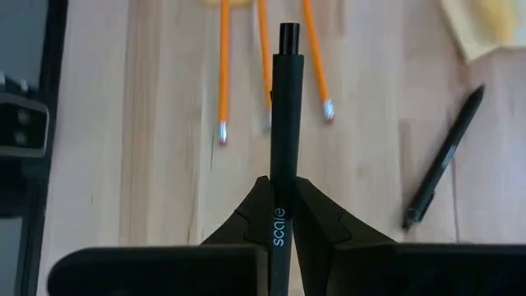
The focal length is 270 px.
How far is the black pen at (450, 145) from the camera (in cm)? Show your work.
Physical size ≈ 14.4 cm
Edge pixels: (406, 229), (483, 85)
Size in pixels = √((483 − 406)² + (229 − 85)²) = 163 px
Distance = focal length × physical size ÷ size in pixels = 270 × 14.4 ÷ 163 = 23.9 cm
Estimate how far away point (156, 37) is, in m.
0.255
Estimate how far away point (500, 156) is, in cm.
22.9
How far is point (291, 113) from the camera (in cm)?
9.0
